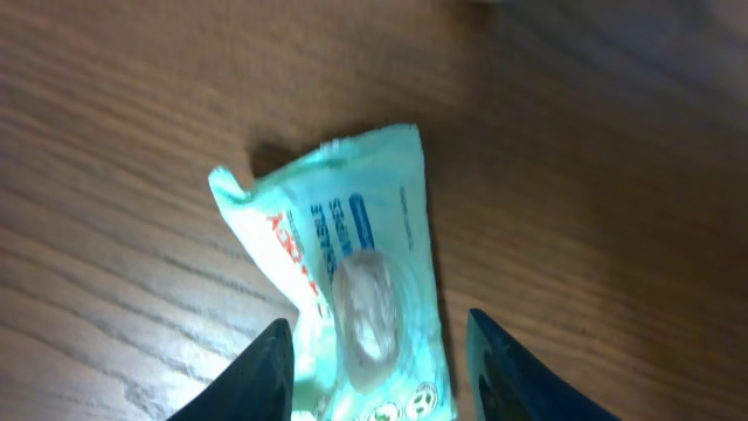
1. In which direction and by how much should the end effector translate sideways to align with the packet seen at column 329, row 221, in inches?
About 0.5 in to the left.
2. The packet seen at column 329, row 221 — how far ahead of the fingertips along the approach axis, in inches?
About 1.5 in along the axis.
